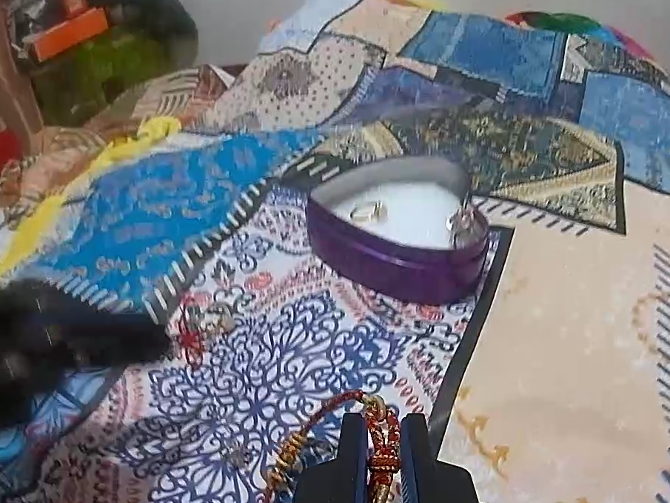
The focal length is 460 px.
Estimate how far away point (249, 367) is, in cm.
20.9
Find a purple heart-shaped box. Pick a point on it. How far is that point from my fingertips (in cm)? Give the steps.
Where the fingertips would meet: pixel (377, 443), depth ~ 12.9 cm
Purple heart-shaped box: pixel (428, 276), depth ~ 22.1 cm
Forward = object depth - fingertip depth = 22.1 - 12.9 = 9.2 cm
Right of the fingertips ~ 2.6 cm
Down from the fingertips ~ -5.6 cm
Total distance = sqrt(forward**2 + right**2 + down**2) = sqrt(9.2**2 + 2.6**2 + (-5.6)**2) = 11.1 cm
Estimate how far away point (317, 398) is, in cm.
19.1
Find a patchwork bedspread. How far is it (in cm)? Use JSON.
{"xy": [621, 380], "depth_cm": 18.9}
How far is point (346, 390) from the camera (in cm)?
19.0
